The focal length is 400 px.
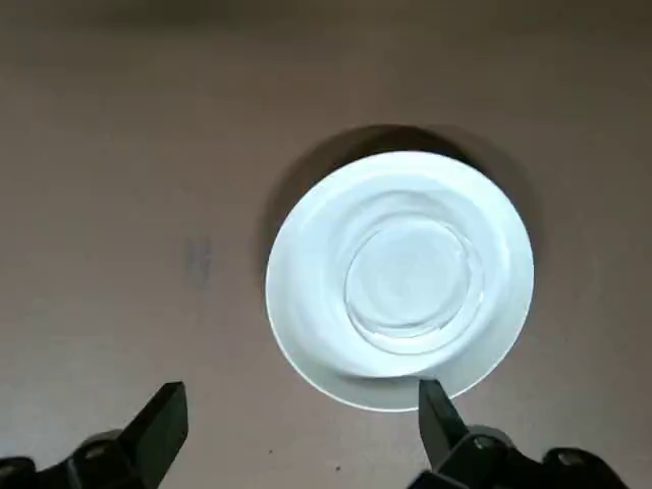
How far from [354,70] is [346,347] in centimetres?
19.2

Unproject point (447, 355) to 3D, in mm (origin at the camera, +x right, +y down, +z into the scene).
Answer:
(91, 82, 297)

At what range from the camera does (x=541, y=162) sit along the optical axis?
273 millimetres

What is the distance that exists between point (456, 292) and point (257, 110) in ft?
0.618

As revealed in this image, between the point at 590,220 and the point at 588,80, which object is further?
the point at 590,220

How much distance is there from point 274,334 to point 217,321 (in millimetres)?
47

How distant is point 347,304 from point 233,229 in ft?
0.314

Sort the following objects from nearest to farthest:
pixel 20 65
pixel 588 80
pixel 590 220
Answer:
1. pixel 20 65
2. pixel 588 80
3. pixel 590 220

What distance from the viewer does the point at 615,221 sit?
11.24 inches

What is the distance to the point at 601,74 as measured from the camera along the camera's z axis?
0.263 m

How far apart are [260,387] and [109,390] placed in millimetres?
111

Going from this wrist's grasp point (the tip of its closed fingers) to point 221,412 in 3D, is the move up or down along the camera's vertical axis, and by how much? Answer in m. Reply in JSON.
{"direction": "down", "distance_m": 0.071}

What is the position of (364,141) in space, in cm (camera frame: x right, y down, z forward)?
(2.5, -7.0, 26.3)

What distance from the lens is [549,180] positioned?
276 mm

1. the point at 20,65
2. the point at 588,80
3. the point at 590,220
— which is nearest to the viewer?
the point at 20,65

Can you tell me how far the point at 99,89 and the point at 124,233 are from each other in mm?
93

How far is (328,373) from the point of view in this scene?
287mm

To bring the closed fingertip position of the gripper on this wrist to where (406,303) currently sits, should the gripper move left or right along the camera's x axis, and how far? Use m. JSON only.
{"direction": "right", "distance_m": 0.066}

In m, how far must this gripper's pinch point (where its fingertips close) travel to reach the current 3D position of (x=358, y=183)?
0.144

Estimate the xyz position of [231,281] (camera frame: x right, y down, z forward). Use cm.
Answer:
(-6.7, 2.5, 27.8)

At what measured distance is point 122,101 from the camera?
249 mm

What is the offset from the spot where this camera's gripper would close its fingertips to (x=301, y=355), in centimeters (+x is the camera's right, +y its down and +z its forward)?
(-1.0, 2.2, 12.2)

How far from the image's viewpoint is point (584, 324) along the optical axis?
301mm

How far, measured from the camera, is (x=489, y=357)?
0.285m

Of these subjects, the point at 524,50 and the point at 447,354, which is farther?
the point at 447,354

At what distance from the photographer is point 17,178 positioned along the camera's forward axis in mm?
255

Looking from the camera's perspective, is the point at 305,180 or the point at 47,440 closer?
the point at 305,180
